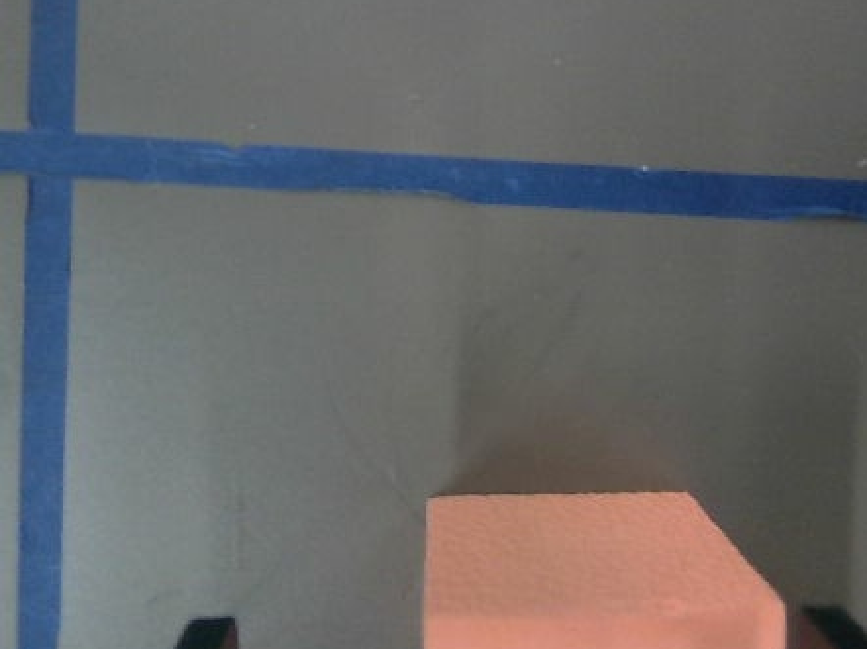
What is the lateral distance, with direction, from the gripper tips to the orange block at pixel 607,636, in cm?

Estimate: 1.5cm to the right.

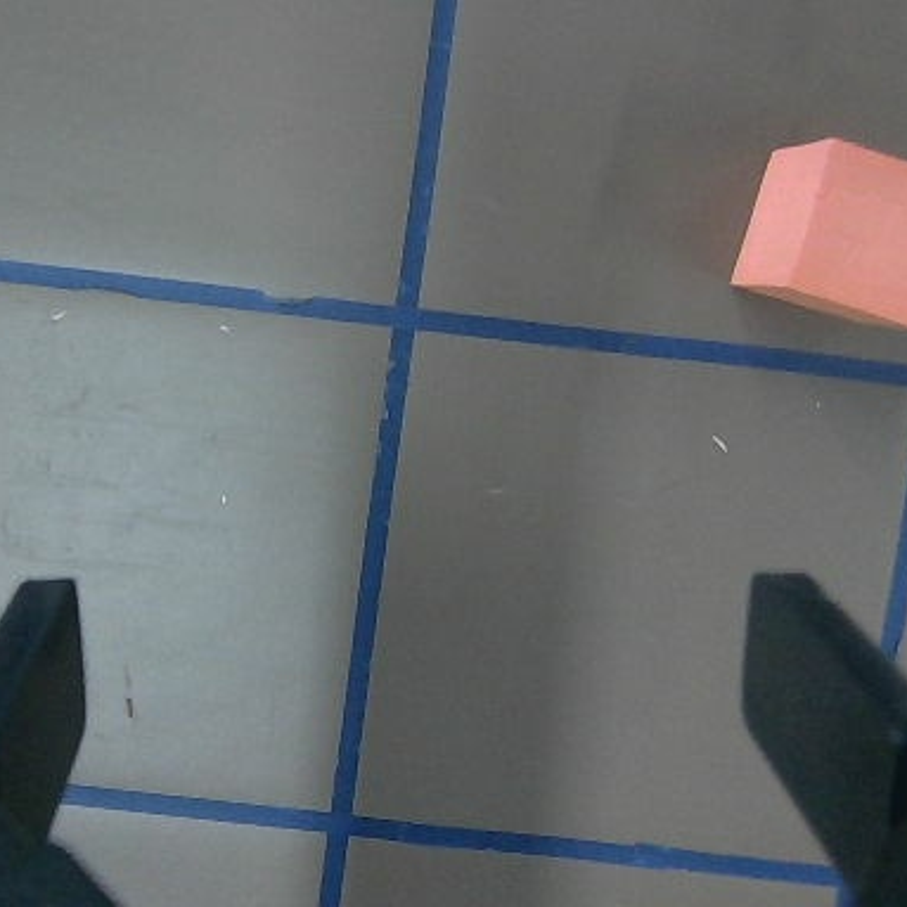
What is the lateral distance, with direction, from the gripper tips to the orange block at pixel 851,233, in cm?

Estimate: 18.4cm to the right.

